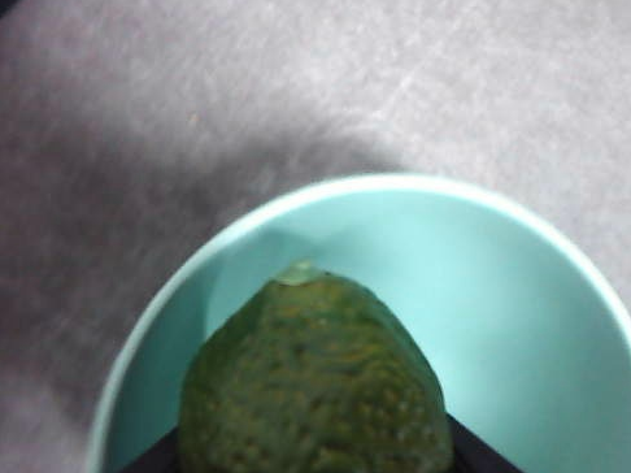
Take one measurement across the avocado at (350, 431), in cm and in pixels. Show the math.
Real size ≈ 4.5 cm
Edges: (178, 433), (448, 430)
Apparent size = √((448 - 178)² + (433 - 430)²) = 270 px
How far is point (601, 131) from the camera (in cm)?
19.4
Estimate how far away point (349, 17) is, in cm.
18.0
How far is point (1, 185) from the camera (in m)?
0.161
